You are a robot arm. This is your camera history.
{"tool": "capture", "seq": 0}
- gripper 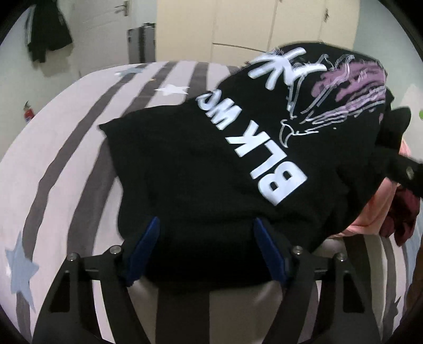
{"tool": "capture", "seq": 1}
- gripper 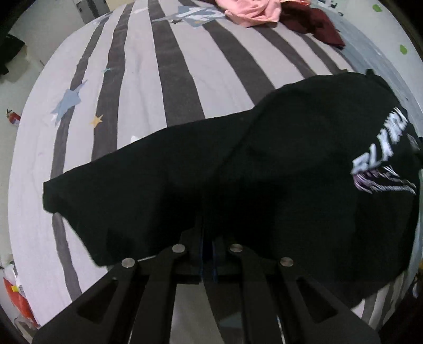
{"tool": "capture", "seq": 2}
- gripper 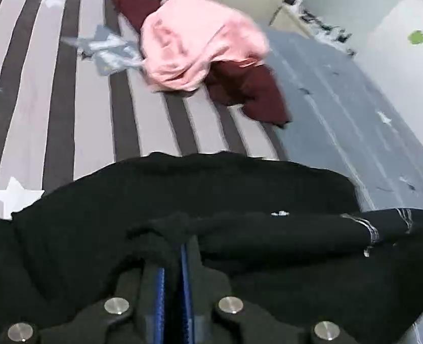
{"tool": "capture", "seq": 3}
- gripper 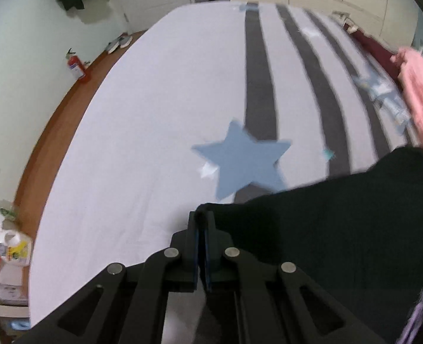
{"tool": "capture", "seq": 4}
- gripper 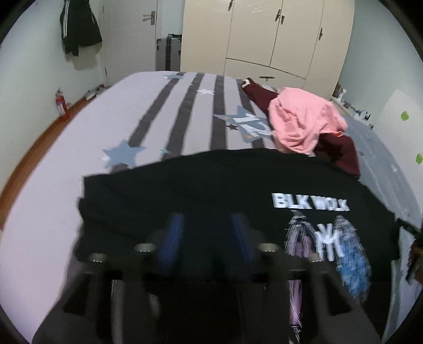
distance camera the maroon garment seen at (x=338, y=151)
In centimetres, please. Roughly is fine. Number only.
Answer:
34
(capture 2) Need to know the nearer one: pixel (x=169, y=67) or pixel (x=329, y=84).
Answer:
pixel (x=169, y=67)
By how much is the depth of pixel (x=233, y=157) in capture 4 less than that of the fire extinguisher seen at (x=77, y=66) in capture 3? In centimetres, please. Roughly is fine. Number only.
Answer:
70
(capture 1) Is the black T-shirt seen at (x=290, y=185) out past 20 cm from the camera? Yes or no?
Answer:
no
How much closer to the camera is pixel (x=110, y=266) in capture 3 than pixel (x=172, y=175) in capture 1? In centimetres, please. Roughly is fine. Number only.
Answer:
9
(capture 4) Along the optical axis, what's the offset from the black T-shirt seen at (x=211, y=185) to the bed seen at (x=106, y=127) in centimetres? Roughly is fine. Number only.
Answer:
11
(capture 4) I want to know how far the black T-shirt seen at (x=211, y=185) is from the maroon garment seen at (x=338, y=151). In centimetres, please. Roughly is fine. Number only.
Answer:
38
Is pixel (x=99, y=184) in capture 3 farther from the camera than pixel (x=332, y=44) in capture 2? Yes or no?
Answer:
no
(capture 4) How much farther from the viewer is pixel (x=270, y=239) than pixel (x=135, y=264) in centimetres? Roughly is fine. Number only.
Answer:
16
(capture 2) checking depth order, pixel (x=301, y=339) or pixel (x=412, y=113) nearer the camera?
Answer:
pixel (x=301, y=339)
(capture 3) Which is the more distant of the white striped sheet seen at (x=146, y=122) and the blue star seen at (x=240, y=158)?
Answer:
white striped sheet
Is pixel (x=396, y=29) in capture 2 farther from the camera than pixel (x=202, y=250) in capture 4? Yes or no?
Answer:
yes
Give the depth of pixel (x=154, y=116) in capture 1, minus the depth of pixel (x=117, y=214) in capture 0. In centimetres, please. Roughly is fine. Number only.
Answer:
5
